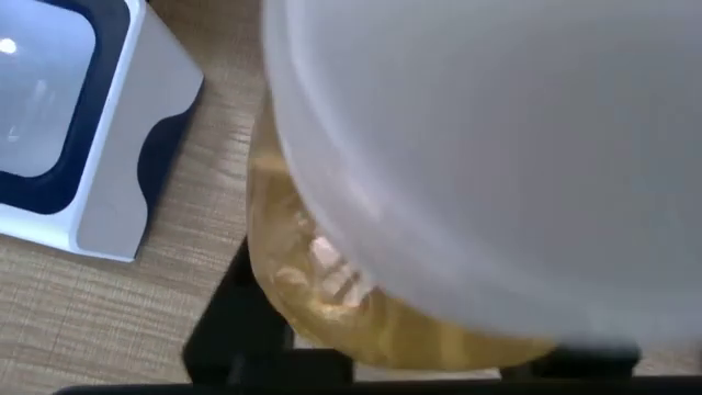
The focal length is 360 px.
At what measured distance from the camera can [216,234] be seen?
0.19 meters

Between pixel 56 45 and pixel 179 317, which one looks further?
pixel 179 317

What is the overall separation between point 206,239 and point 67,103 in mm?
88

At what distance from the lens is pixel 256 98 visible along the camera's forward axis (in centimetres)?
21.0

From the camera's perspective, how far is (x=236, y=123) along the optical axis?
0.21 m

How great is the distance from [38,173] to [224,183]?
81 millimetres

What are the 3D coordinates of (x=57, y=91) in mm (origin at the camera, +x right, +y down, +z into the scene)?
(-115, -41, 139)

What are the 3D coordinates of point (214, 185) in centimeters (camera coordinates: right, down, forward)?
(-7.5, -0.6, 19.9)

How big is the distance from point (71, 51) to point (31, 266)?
11.9cm

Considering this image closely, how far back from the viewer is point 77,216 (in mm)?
135

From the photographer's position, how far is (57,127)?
138 mm

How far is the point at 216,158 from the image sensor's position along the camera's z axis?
20.2 centimetres

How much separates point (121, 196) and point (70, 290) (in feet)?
0.24

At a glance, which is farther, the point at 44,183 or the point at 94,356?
the point at 94,356

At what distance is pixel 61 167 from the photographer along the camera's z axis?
0.445 feet

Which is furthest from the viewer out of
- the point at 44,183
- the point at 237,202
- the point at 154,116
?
the point at 237,202

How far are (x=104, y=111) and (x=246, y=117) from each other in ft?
0.26

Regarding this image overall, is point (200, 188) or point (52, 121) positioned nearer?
point (52, 121)

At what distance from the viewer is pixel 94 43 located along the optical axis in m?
0.14

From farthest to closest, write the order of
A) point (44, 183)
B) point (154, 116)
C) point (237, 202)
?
1. point (237, 202)
2. point (154, 116)
3. point (44, 183)

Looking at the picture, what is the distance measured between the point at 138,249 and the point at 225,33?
0.445 feet

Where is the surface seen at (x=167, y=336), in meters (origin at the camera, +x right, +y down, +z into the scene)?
(-0.094, 0.073, 0.183)

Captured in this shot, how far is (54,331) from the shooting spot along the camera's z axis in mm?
180
